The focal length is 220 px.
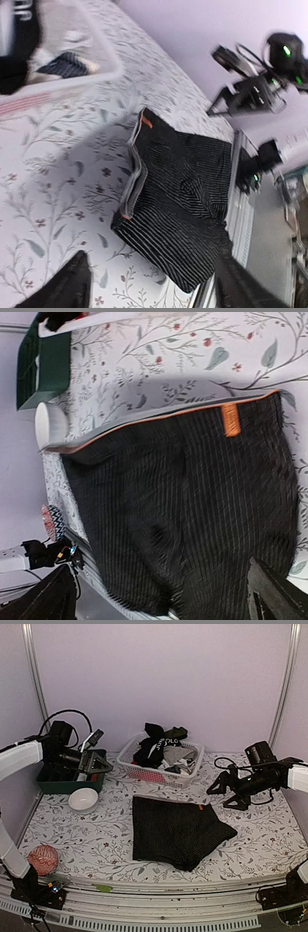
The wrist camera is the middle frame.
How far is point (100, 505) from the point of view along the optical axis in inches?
10.57

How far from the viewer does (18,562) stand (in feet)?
1.576

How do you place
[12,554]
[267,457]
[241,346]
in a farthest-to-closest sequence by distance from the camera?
1. [12,554]
2. [241,346]
3. [267,457]

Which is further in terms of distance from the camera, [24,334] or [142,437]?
[24,334]

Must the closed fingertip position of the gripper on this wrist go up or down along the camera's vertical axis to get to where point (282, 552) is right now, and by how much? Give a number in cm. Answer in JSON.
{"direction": "down", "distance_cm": 2.9}

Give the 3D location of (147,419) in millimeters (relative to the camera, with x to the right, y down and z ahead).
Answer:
(-7, -45, 210)

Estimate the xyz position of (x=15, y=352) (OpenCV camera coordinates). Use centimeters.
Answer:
(-51.4, -41.7, 62.5)

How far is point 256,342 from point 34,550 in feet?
2.215

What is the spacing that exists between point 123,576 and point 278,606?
236 millimetres

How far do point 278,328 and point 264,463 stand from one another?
134 mm

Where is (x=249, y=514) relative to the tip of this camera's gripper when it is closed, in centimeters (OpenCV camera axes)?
(8.2, -0.8, 8.6)

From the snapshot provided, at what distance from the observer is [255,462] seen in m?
0.174

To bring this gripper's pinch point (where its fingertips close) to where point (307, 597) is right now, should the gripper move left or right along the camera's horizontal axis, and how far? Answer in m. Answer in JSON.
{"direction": "right", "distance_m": 0.050}

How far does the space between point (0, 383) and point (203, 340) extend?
732 mm

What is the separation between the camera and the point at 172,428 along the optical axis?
0.205m

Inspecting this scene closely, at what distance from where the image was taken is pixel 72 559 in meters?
0.595

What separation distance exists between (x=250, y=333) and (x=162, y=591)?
1.059 ft

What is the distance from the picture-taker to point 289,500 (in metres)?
0.167

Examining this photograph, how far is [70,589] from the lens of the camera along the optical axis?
91mm

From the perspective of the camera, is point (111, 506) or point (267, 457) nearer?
point (267, 457)

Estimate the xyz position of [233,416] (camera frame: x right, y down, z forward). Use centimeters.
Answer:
(6.7, -4.2, 17.4)

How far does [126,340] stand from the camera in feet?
1.026

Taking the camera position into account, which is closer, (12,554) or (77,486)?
(77,486)

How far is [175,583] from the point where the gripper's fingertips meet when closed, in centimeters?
17.5

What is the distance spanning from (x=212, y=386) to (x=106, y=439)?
0.131 meters

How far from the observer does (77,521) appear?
547 mm

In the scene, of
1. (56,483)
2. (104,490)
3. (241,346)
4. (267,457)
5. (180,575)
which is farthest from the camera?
(56,483)
